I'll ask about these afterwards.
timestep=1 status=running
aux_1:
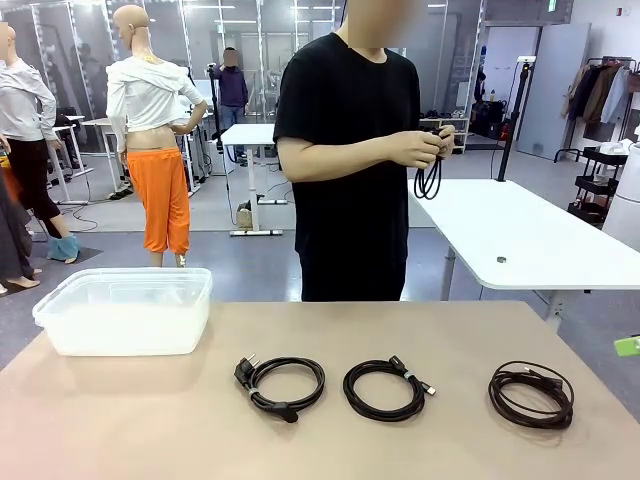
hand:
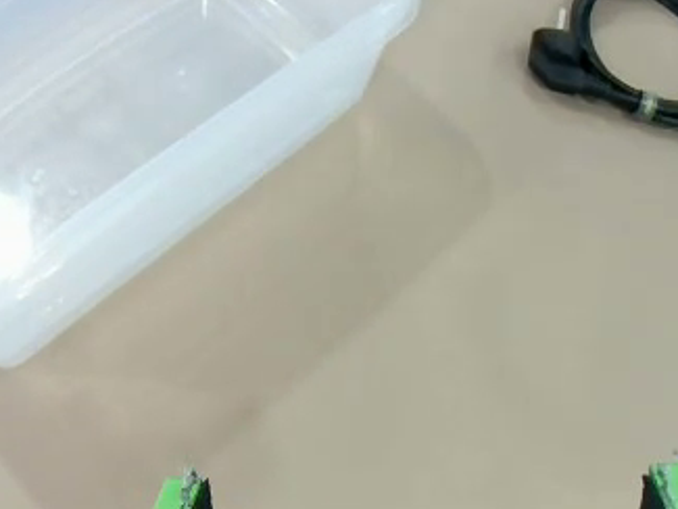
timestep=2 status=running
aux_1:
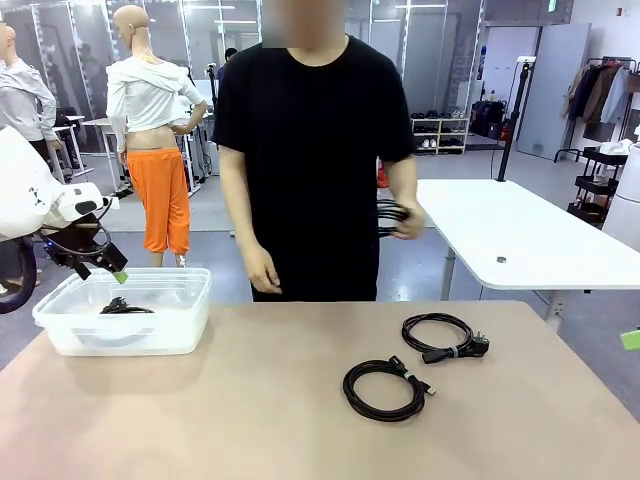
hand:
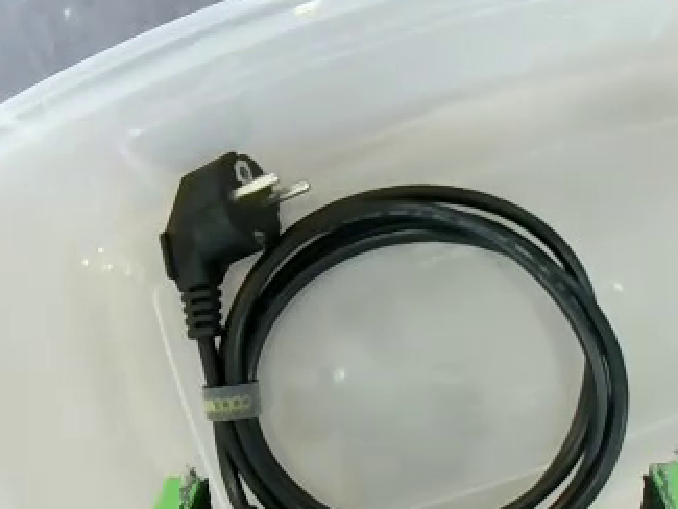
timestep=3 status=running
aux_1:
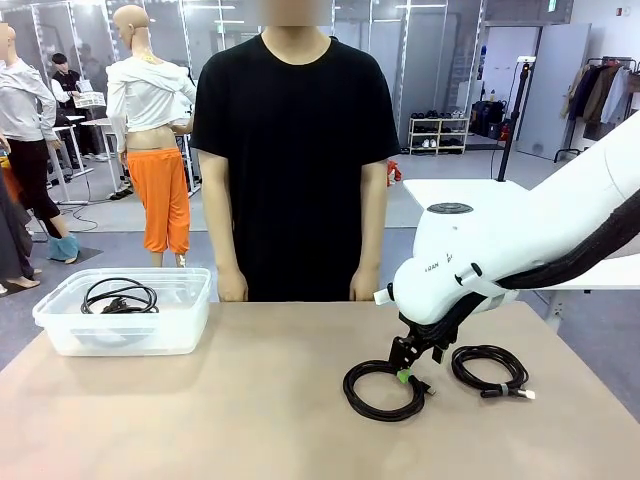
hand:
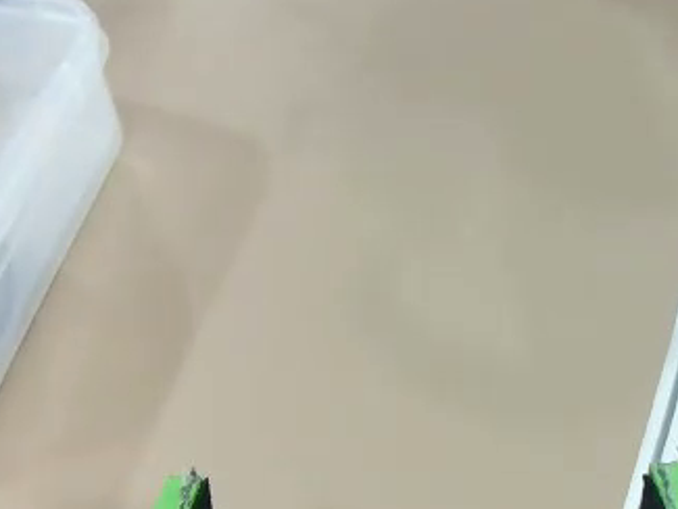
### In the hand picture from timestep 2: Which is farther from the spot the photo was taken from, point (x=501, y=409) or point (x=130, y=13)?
point (x=130, y=13)

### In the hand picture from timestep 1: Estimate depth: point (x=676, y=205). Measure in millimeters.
485 millimeters

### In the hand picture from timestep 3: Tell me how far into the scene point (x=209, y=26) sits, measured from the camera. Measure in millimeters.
559 millimeters

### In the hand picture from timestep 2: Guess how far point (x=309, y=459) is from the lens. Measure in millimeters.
290 millimeters

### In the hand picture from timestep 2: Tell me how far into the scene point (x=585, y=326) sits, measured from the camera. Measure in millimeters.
257 millimeters

